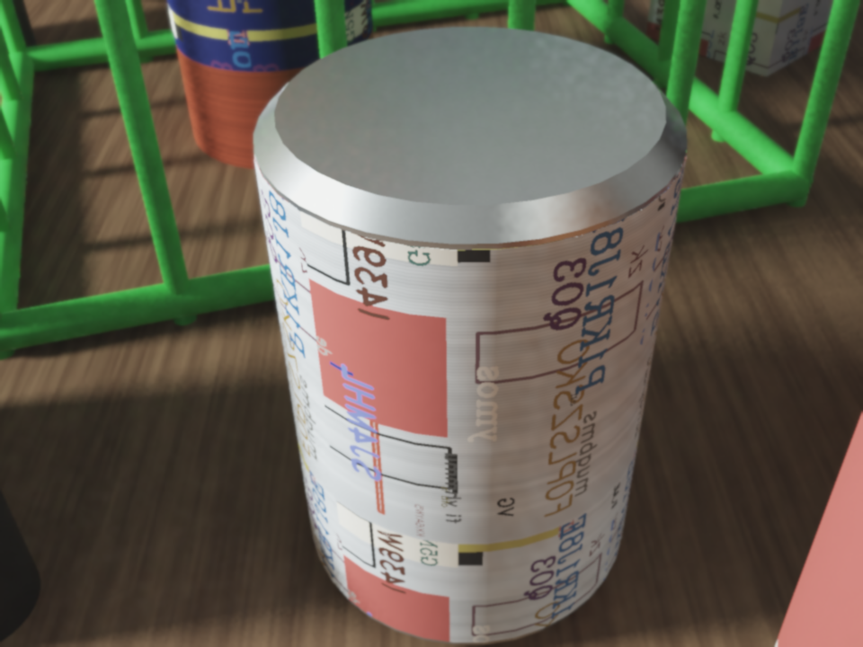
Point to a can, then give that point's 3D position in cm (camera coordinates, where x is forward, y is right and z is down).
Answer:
[468,314], at (14.3, 0.6, -0.1)

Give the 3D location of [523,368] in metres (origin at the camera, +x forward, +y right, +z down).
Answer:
(0.151, 0.015, 0.007)

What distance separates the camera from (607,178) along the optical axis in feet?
0.461

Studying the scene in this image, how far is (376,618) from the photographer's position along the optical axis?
20.4 centimetres

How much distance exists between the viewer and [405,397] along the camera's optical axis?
6.15 inches

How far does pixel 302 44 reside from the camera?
0.335 metres

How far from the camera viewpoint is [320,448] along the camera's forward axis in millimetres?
181

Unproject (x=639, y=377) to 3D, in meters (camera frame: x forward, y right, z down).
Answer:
(0.174, 0.038, 0.010)

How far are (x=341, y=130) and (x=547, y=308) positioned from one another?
0.044 meters

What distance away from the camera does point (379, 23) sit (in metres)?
0.463

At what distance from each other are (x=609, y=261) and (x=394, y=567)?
0.080 metres

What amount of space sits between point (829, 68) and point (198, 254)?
8.48 inches

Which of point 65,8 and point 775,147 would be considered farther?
point 65,8

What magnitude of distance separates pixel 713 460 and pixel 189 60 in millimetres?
235

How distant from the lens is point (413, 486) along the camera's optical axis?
0.557 ft

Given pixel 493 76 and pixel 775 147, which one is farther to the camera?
pixel 775 147

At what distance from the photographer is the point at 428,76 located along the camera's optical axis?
0.169 meters

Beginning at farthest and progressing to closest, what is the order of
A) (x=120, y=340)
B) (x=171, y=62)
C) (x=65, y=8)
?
(x=65, y=8), (x=171, y=62), (x=120, y=340)
